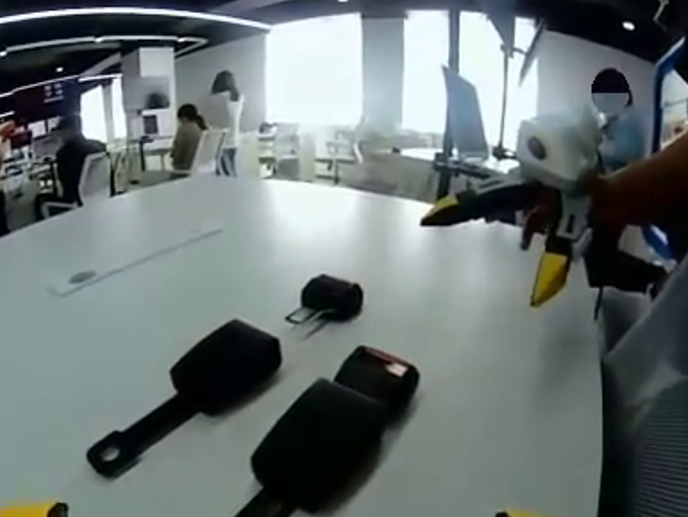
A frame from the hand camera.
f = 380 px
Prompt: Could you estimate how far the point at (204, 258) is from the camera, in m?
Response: 0.498 meters

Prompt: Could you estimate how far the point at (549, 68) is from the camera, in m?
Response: 3.139 meters

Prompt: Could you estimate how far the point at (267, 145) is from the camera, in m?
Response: 4.207 meters

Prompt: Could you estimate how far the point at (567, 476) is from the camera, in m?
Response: 0.200 meters

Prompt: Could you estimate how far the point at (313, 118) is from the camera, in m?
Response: 4.605 meters

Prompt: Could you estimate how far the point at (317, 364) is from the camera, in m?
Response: 0.302 meters

